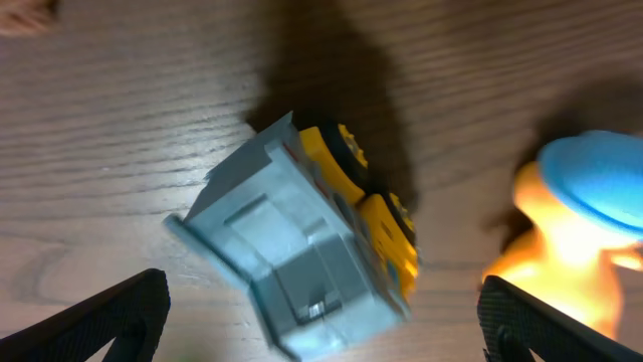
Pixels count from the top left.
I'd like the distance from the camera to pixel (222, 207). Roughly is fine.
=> 10 centimetres
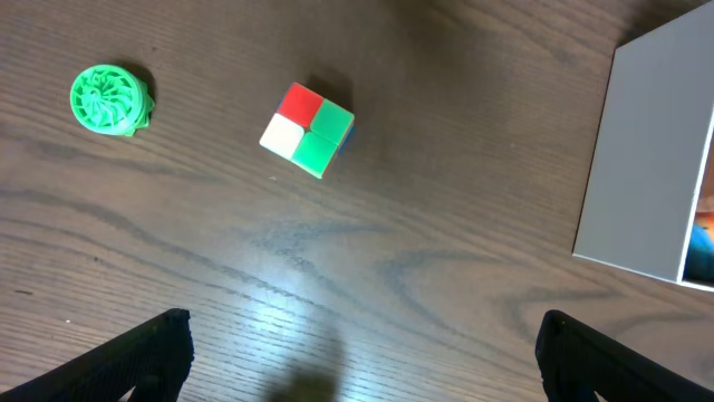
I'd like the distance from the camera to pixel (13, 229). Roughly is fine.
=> 29 centimetres
